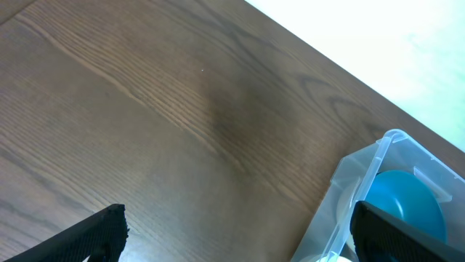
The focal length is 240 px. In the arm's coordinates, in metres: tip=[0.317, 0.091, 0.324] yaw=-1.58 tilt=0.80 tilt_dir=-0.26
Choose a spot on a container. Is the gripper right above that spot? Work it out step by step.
Container: at (396, 153)
Where the gripper would land: (183, 208)
Error right in the image: about 0.349 m
Error up in the image: about 0.093 m
Image right, in the arm's axes = (cos(yaw), sin(yaw)) = (cos(-1.58), sin(-1.58)) = (-0.009, -1.000)
Image up, in the arm's axes = (-sin(yaw), cos(yaw)) = (1.000, -0.009)
Move = error right * image right + error up * image up = 0.349 * (-0.009, -1.000) + 0.093 * (1.000, -0.009) = (0.090, -0.350) m
Target = tip + move = (0.317, 0.091) + (0.090, -0.350) = (0.407, -0.259) m
Distance to move = sqrt(0.090^2 + (-0.350)^2) = 0.361 m
Lined up (within 0.02 m)? 0.361 >= 0.02, so no
